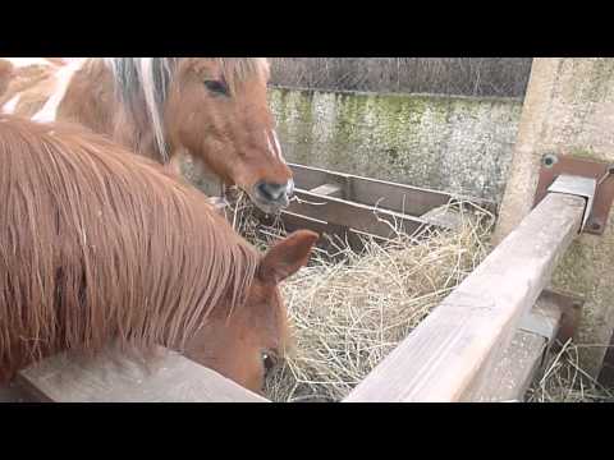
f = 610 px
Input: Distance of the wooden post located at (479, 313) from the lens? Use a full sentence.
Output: The z-distance from the camera to the wooden post located at (479, 313) is 1.17 m.
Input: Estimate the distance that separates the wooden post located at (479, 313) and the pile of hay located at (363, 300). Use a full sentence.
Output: The wooden post located at (479, 313) and the pile of hay located at (363, 300) are 1.22 m apart.
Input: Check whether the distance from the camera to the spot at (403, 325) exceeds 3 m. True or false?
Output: False
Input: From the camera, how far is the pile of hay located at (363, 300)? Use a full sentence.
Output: As far as I can tell, the pile of hay located at (363, 300) is 2.38 m from the camera.
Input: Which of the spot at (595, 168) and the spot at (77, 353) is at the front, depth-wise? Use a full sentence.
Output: Of the spot at (595, 168) and the spot at (77, 353), nearest the camera position is the spot at (77, 353).
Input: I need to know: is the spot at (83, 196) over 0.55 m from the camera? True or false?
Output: True
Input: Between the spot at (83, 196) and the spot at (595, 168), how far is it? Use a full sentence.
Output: The actual distance between the spot at (595, 168) and the spot at (83, 196) is close to 1.38 m.
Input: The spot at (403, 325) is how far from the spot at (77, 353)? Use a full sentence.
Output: Taking depth into account, the spot at (77, 353) and the spot at (403, 325) are 1.28 m apart.
